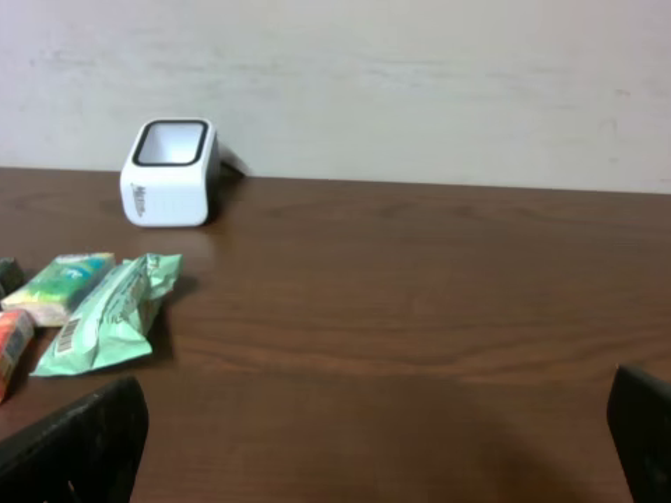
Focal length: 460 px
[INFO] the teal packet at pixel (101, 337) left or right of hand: left
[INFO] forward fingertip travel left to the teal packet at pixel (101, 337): 17.4 centimetres
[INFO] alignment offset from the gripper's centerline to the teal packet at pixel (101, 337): left: 17.8 centimetres, down: 10.5 centimetres
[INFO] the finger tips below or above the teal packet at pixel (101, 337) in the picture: below
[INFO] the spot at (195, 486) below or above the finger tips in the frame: below
